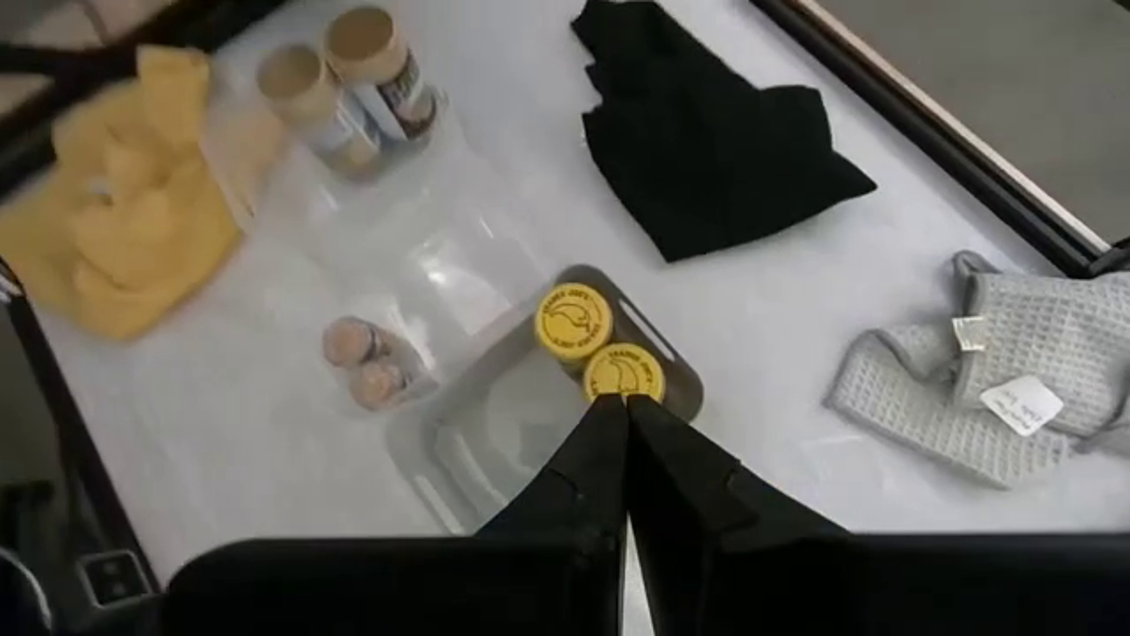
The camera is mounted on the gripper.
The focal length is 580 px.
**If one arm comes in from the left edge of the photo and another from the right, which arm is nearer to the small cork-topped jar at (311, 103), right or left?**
left

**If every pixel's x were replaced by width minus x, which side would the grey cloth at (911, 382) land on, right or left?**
left

